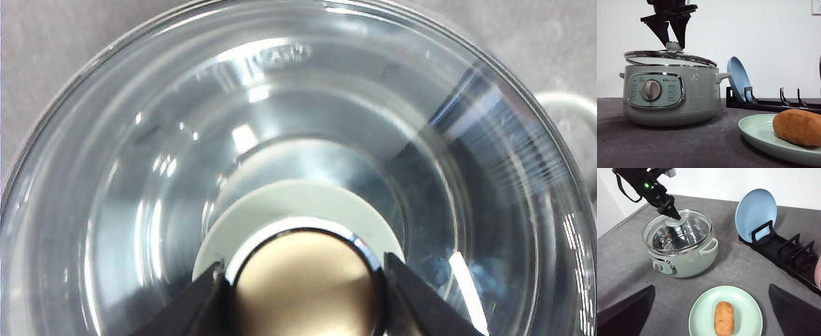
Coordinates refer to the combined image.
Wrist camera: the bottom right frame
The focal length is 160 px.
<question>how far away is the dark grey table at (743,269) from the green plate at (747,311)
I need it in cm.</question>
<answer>15.8 cm</answer>
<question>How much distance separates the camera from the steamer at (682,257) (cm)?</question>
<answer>48.4 cm</answer>
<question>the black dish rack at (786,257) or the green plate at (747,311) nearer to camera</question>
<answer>The green plate</answer>
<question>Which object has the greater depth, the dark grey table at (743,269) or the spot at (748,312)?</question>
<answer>The dark grey table at (743,269)</answer>
